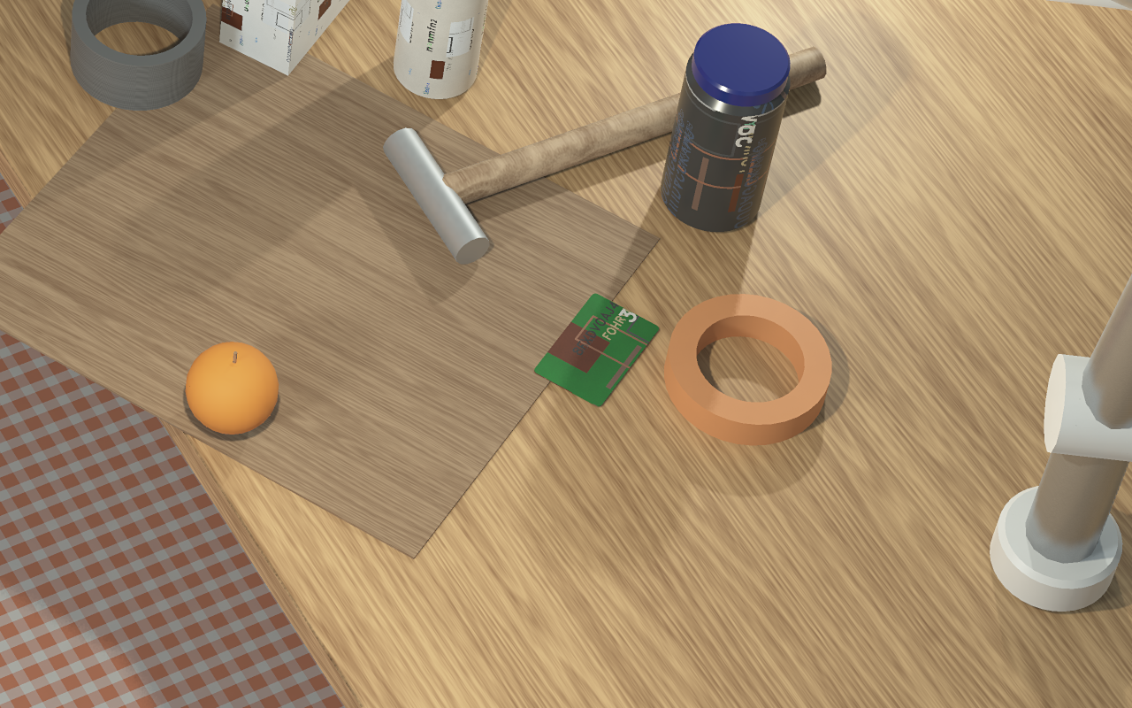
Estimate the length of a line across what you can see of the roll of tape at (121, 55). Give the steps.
True size ≈ 9.4 cm
Edge pixels: (71, 55), (202, 55)
Size in the image = 202 - 71 = 131 px
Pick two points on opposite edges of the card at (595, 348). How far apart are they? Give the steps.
True size ≈ 5.4 cm
Edge pixels: (567, 327), (626, 372)
Size in the image = √((626 - 567)² + (372 - 327)²) = 74 px
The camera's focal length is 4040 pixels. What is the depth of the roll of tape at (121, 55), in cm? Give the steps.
Depth = focal length × true size / size in the image = 4040 × 9.4 / 131 = 289.9 cm
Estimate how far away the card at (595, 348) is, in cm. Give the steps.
Depth = focal length × true size / size in the image = 4040 × 5.4 / 74 = 294.8 cm
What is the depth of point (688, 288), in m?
2.85
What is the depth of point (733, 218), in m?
2.87
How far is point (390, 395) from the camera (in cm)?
276.1
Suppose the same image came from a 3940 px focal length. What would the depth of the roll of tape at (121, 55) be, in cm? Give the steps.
Depth = focal length × true size / size in the image = 3940 × 9.4 / 131 = 282.7 cm
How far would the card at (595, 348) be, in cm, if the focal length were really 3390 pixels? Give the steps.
Depth = focal length × true size / size in the image = 3390 × 5.4 / 74 = 247.4 cm
